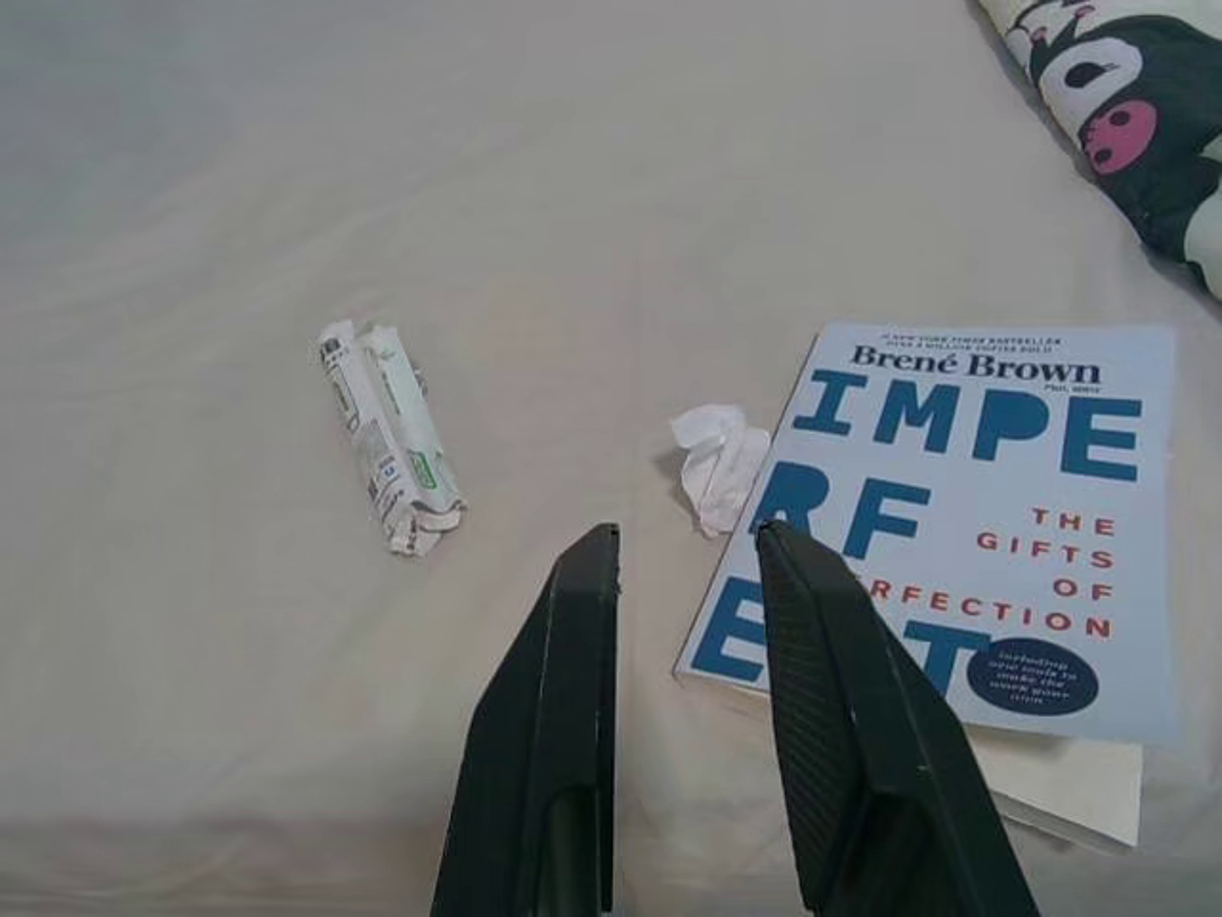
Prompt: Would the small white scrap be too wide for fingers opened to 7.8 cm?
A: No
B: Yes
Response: A: No

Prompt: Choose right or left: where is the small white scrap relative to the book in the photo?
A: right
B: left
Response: B: left

